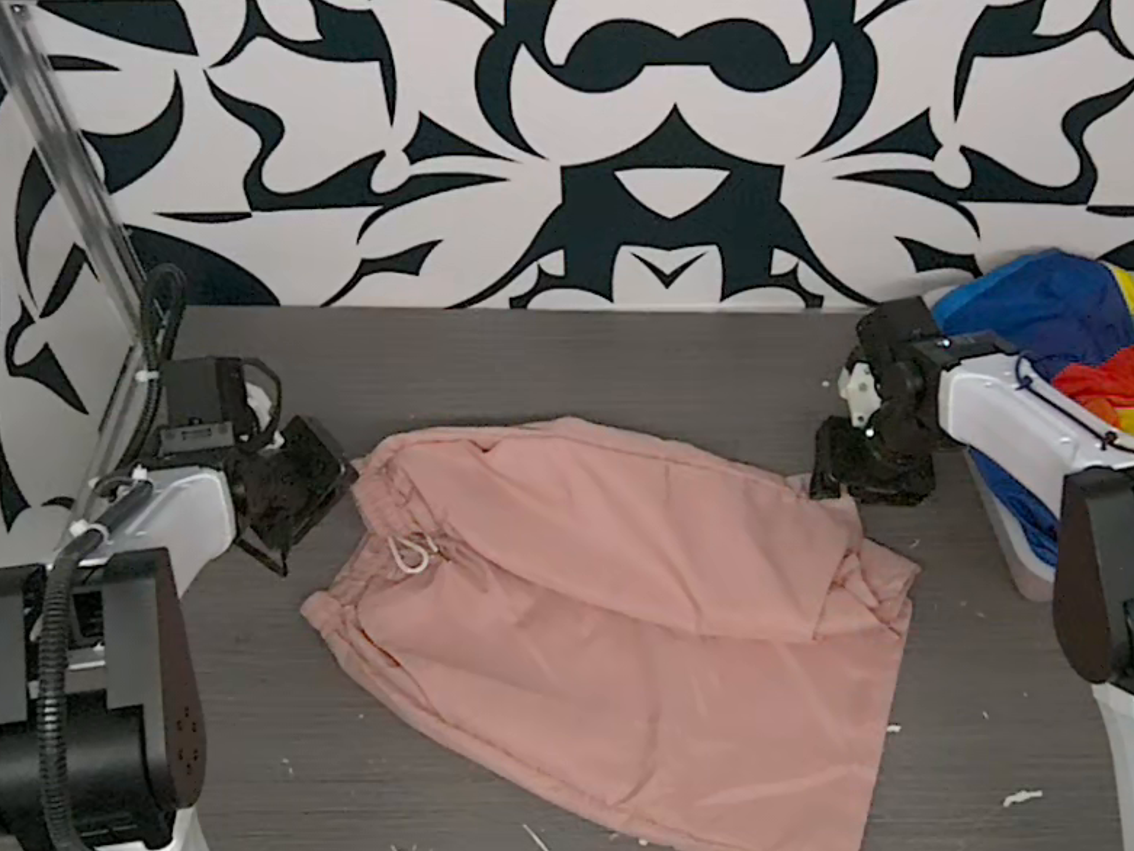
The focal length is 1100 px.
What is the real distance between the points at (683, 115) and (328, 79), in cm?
34.7
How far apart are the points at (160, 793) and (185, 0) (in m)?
0.767
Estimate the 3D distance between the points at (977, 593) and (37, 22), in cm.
100.8
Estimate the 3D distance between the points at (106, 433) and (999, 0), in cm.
101.5
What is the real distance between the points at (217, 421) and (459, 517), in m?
0.254
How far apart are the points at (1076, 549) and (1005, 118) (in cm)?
62.1
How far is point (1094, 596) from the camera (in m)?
0.629
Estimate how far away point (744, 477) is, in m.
1.053
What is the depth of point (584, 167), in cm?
114.1
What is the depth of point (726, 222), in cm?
118.8
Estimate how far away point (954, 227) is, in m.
1.209
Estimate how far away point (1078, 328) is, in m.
1.108
